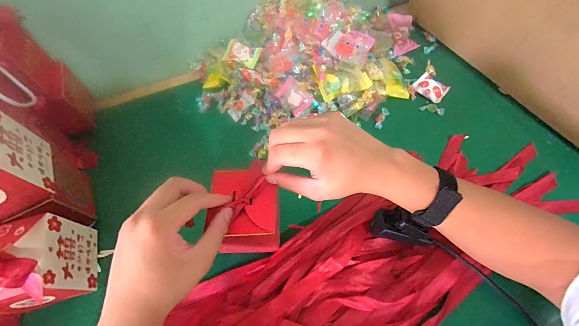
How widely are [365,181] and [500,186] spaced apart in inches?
10.84

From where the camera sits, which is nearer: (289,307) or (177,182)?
(177,182)

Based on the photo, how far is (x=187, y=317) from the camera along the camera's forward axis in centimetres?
31.5

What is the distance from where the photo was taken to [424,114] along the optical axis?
48.7 centimetres

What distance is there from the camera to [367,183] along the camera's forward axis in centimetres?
28.2

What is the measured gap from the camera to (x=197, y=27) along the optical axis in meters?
0.506

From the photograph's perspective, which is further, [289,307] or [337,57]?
[337,57]

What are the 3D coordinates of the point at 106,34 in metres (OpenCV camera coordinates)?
(-0.319, -0.223, 0.466)

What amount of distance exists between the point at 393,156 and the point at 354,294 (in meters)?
0.162

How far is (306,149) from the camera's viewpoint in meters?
0.256

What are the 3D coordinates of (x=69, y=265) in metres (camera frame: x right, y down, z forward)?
(-0.254, 0.118, 0.308)

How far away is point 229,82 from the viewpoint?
1.647 feet

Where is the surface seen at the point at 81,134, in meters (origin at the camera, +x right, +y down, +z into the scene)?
(-0.327, -0.045, 0.419)

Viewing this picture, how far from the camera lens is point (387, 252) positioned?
1.101ft

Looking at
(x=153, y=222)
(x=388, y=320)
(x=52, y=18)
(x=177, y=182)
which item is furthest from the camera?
(x=52, y=18)

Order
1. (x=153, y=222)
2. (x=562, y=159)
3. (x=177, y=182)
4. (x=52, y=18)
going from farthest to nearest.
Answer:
(x=562, y=159)
(x=52, y=18)
(x=177, y=182)
(x=153, y=222)

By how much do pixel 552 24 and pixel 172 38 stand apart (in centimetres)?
63.0

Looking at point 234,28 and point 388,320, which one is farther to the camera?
point 234,28

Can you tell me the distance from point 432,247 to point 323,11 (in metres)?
0.399

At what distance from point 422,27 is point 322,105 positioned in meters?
0.350

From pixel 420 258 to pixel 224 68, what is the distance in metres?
0.446

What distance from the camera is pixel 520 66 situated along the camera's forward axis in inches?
18.46

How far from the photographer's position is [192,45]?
0.525m
